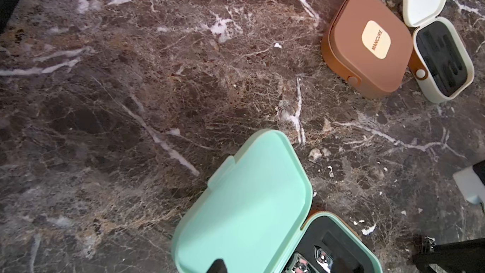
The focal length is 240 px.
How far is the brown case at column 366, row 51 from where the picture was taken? 280 mm
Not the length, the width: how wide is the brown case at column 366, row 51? 109 mm
